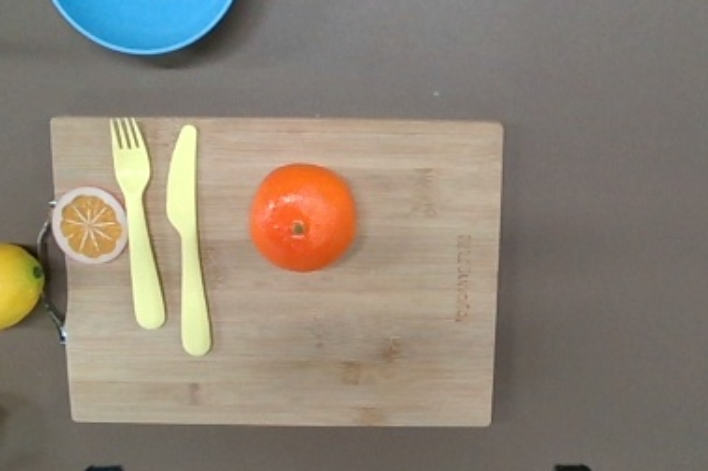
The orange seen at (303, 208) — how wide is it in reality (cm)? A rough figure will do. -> approx. 7 cm
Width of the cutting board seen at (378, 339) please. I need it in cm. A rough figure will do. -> approx. 32 cm
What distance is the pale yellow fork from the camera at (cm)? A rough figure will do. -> approx. 52 cm
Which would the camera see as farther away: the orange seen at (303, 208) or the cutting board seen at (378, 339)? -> the cutting board
